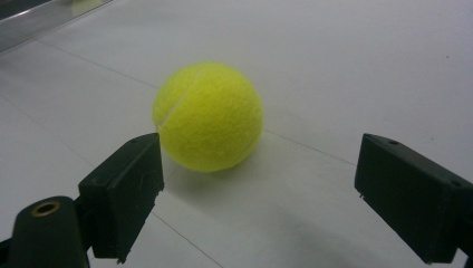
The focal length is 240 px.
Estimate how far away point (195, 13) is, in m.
0.359
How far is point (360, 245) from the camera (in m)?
0.123
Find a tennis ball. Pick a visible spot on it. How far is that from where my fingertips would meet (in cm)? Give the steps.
Where the fingertips would meet: pixel (255, 148), depth ≈ 11.2 cm
Tennis ball: pixel (208, 108), depth ≈ 12.4 cm
Ahead = object depth - fingertip depth = 12.4 - 11.2 = 1.2 cm
Right of the fingertips ≈ -2.3 cm
Down from the fingertips ≈ -1.9 cm
Total distance = √(ahead² + right² + down²) = √(1.2² + (-2.3)² + (-1.9)²) = 3.2 cm
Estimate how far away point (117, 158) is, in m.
0.076
